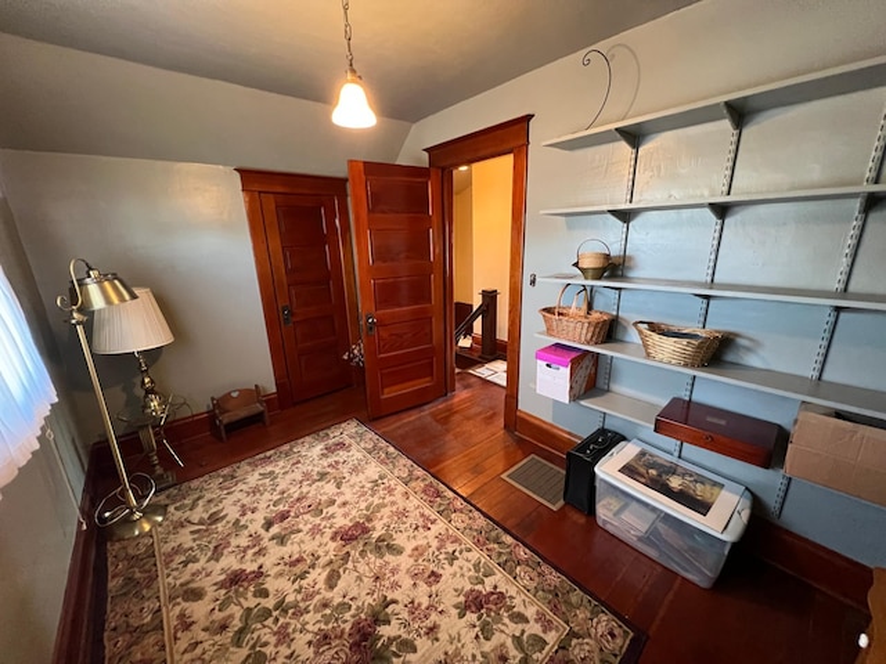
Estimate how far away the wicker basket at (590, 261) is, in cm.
174.8
